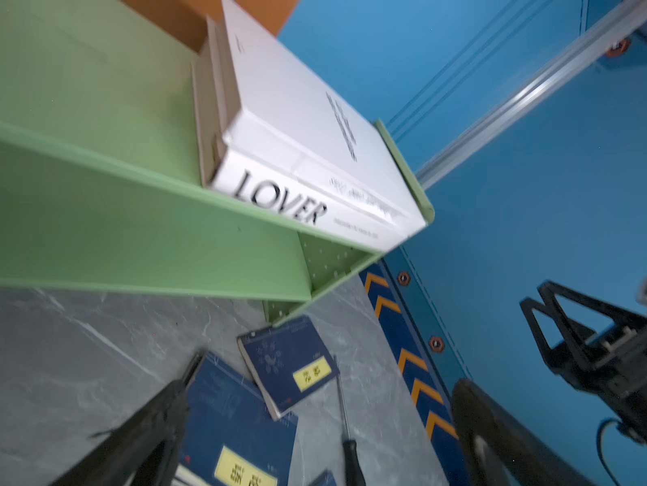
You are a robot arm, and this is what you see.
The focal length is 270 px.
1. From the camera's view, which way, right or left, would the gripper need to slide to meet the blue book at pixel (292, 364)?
Left
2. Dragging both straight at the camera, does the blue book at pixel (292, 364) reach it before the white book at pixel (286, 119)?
No
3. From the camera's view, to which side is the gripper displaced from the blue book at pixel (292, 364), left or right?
Right
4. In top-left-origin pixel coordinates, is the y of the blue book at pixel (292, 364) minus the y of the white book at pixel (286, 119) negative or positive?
Positive
